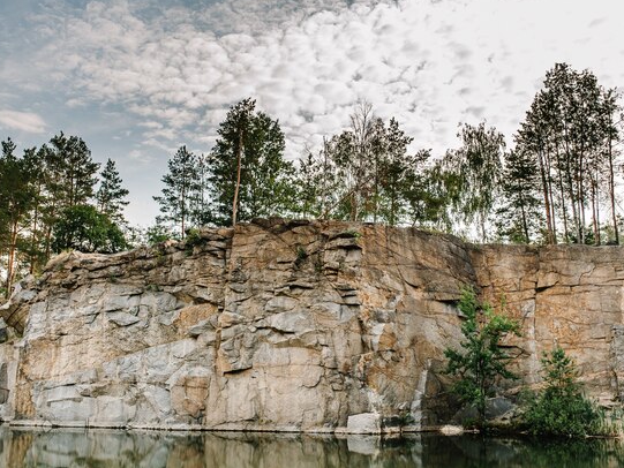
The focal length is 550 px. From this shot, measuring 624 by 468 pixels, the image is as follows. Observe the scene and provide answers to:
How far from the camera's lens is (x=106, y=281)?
33.9 metres

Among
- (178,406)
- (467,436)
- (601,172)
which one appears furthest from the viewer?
(601,172)

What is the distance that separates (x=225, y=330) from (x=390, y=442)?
11.3 meters

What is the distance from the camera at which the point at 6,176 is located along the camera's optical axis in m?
42.9

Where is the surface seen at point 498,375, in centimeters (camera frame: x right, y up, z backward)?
(982, -743, -2884)

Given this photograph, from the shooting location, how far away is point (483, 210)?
39794 mm

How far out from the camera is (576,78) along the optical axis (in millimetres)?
34928

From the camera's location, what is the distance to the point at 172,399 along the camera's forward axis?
29.8m

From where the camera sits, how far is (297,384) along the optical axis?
28071mm

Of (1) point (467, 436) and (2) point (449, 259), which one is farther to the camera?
(2) point (449, 259)

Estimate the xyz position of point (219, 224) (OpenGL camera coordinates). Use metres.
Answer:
(-6.80, 0.72, -40.88)

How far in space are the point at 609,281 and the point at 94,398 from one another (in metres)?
29.7

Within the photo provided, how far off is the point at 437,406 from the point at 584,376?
8337mm

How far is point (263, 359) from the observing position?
28983mm

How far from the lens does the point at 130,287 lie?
110 feet

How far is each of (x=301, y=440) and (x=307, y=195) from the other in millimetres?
22037

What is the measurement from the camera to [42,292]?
3533 centimetres

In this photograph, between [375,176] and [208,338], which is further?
[375,176]

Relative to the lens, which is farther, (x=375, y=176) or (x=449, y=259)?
(x=375, y=176)

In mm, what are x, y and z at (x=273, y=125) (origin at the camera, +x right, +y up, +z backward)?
(-2805, 8045, -40805)

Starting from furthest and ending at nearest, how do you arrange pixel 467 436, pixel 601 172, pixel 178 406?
pixel 601 172, pixel 178 406, pixel 467 436

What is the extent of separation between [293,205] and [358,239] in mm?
11616

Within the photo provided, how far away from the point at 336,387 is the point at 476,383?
6.86 m
